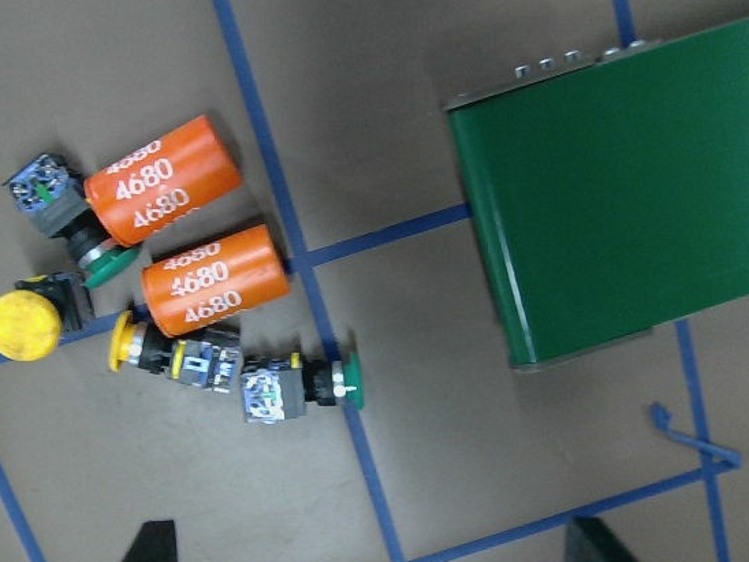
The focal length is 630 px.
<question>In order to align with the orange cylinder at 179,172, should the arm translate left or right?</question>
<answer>left</answer>
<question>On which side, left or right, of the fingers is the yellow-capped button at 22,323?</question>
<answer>left</answer>
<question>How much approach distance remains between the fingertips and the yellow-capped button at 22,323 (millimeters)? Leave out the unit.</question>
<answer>179</answer>
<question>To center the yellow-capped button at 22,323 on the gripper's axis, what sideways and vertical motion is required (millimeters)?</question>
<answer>173 left, 26 up</answer>
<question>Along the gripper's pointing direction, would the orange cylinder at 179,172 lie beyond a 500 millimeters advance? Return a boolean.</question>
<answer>False</answer>
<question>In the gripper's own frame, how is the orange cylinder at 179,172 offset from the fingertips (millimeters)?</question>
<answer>94 left, 107 up, 207 forward</answer>
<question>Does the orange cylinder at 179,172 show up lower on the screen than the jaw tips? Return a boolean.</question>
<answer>False</answer>
